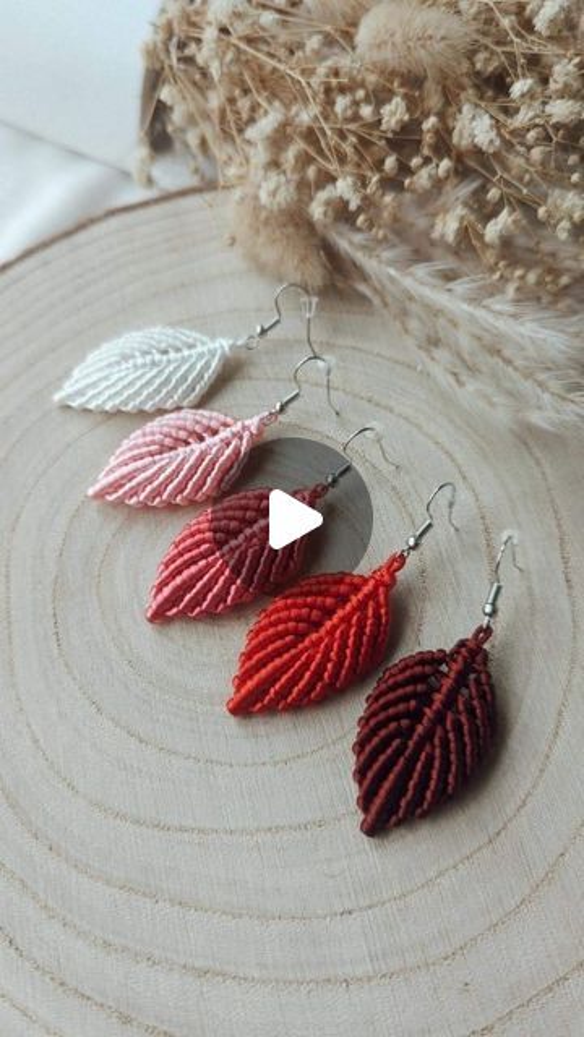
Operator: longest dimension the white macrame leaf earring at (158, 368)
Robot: 5.4 cm
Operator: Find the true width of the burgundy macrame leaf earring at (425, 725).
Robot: 2.2 cm
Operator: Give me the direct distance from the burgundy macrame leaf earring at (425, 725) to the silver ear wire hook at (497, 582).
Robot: 3.5 cm
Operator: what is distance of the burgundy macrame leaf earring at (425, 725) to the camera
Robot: 30.4 cm
